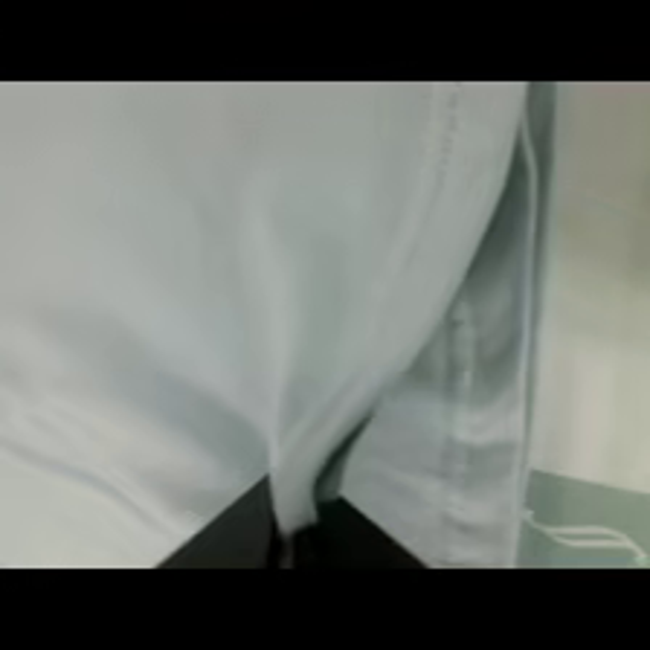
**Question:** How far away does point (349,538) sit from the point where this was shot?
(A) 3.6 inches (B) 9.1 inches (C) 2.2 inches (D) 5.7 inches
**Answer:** D

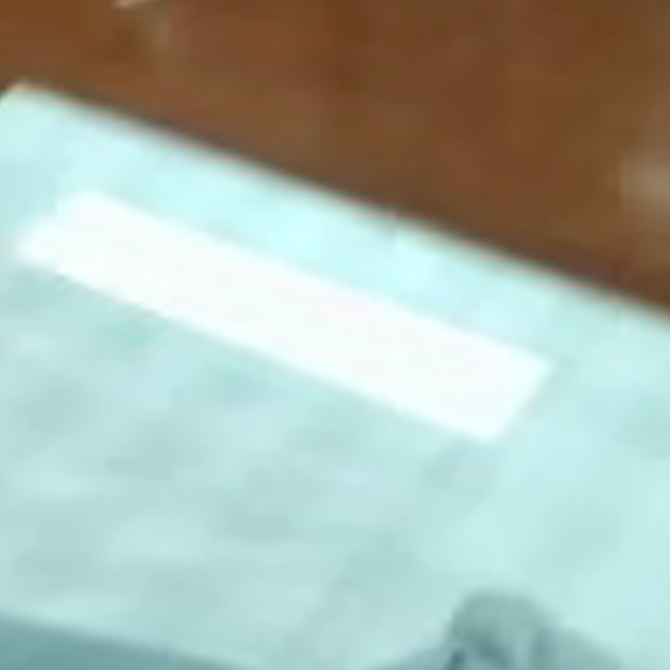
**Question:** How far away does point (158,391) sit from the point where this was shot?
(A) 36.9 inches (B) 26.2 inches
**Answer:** A

